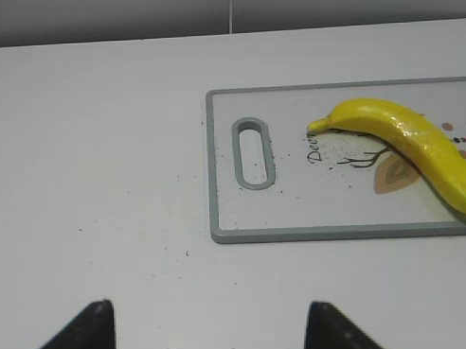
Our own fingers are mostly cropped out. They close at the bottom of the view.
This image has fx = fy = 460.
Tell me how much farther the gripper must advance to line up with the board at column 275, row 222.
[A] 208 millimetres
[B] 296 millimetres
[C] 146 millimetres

B

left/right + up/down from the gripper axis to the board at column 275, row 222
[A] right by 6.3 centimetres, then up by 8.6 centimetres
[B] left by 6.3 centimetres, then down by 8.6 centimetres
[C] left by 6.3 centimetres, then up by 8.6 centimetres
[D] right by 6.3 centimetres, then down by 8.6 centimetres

D

